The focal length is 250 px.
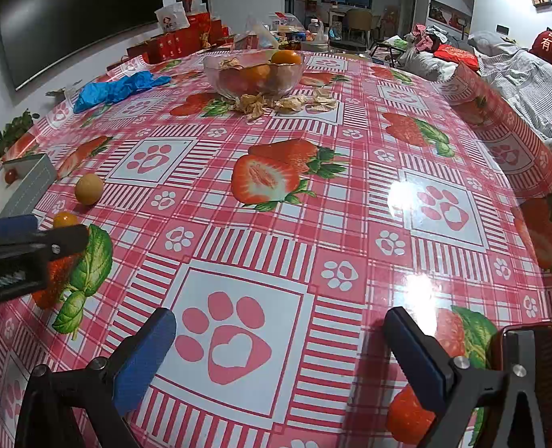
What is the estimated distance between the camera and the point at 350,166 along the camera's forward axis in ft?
0.605

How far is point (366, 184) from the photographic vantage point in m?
0.172

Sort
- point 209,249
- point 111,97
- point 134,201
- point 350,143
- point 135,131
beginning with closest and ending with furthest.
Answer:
point 209,249, point 134,201, point 350,143, point 135,131, point 111,97

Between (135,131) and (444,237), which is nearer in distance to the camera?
(444,237)

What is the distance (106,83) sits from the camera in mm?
387

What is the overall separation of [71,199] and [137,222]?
10.7cm

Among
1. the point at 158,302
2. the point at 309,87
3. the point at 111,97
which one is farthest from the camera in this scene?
the point at 111,97

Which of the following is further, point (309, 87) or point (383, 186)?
point (309, 87)

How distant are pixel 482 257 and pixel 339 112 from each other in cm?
20.7

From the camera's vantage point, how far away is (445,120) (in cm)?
26.4

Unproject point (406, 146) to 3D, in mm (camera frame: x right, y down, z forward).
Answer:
(127, -78, 210)

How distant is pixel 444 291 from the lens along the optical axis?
4.56 inches

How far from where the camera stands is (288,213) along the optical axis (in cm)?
15.4

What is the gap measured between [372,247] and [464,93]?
42.9 centimetres

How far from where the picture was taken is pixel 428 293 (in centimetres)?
11.6

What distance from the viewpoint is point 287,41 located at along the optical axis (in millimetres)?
670

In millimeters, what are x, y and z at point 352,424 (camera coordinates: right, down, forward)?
(34, 87, 77)

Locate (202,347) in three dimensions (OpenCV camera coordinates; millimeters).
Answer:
(-35, 58, 102)

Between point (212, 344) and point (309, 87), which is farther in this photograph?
point (309, 87)

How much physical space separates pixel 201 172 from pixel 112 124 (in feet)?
0.718

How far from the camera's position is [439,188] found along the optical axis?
17.1 cm

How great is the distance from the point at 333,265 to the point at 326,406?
7.3 cm

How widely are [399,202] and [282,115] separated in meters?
0.153
